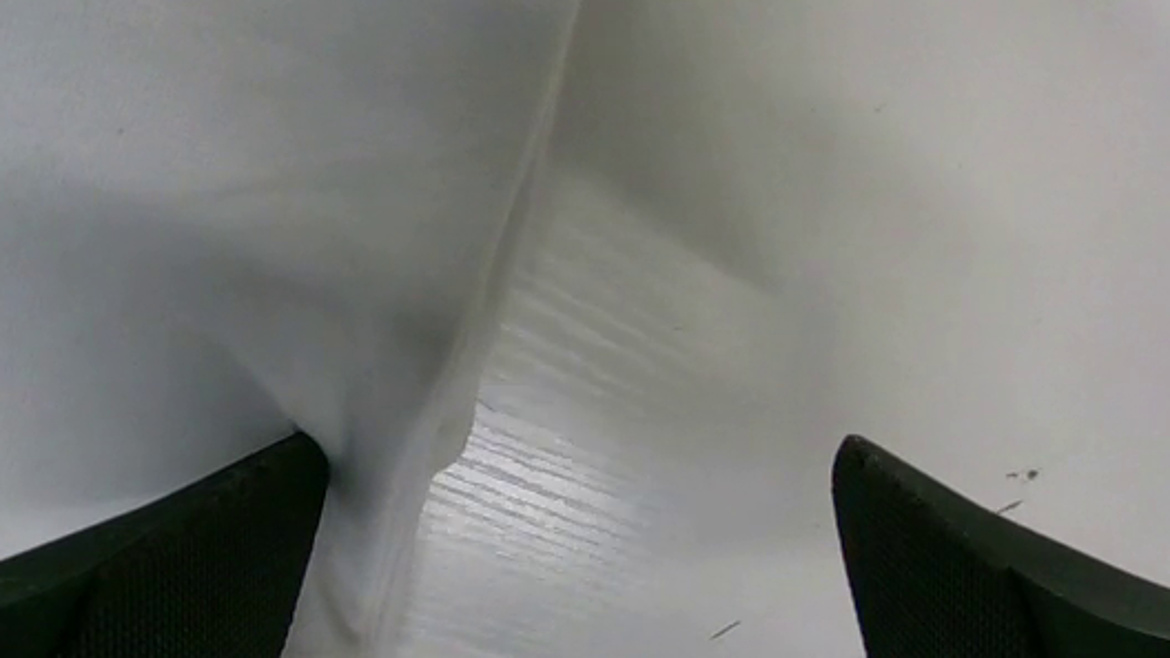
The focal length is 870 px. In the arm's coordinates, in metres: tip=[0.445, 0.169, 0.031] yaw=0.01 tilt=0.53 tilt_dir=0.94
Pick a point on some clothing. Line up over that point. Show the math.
Clothing: pixel (191, 196)
Going straight down, the gripper lands at: (546, 401)
Gap right in the image ≈ -0.054 m
Gap up in the image ≈ 0.047 m
Image right, in the arm's axes = (cos(yaw), sin(yaw)) = (cos(0.01), sin(0.01)) = (1.000, 0.010)
Image up, in the arm's axes = (-sin(yaw), cos(yaw)) = (-0.010, 1.000)
Move = gap right · image right + gap up · image up = -0.054 · (1.000, 0.010) + 0.047 · (-0.010, 1.000) = (-0.054, 0.046) m
Goal = tip + move = (0.445, 0.169) + (-0.054, 0.046) = (0.391, 0.215) m
Length of the move = √((-0.054)² + 0.046²) = 0.071 m
Lined up before moving (within 0.02 m)? 0.071 ≥ 0.02, so no
